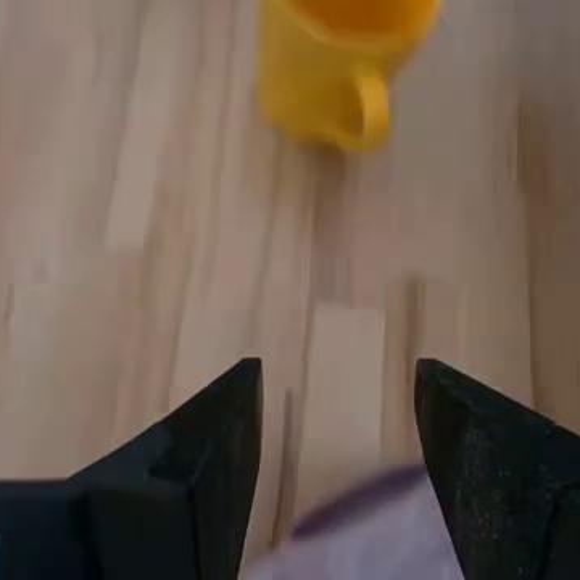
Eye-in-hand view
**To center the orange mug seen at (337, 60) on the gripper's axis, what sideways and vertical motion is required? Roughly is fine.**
You'd move 1 centimetre right and 7 centimetres up.

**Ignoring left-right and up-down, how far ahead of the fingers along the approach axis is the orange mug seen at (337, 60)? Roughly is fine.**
Roughly 16 centimetres ahead of the tips.

